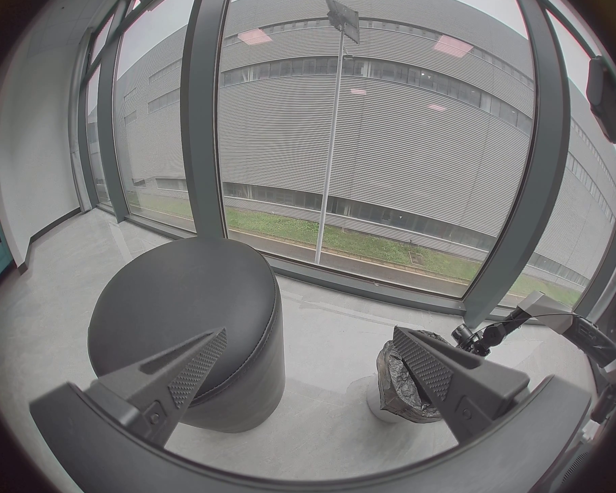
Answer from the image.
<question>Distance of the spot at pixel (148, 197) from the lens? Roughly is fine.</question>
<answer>In this image, the depth of the spot at pixel (148, 197) is roughly 81 cm.</answer>
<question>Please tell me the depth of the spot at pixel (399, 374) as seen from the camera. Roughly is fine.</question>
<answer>From where the picture was taken, the spot at pixel (399, 374) is about 24 cm away.</answer>
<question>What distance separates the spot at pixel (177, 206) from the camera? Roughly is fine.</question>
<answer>The distance between the lens and the spot at pixel (177, 206) is 76 cm.</answer>
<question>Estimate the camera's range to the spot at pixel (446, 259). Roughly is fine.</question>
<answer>The depth at the spot at pixel (446, 259) is 53 cm.</answer>
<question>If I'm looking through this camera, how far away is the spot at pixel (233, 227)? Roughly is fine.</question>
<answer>As far as I can tell, the spot at pixel (233, 227) is 75 cm from the camera.</answer>
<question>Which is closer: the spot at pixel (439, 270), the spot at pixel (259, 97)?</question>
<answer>Of the spot at pixel (439, 270) and the spot at pixel (259, 97), the lower depth value goes to the spot at pixel (259, 97).</answer>
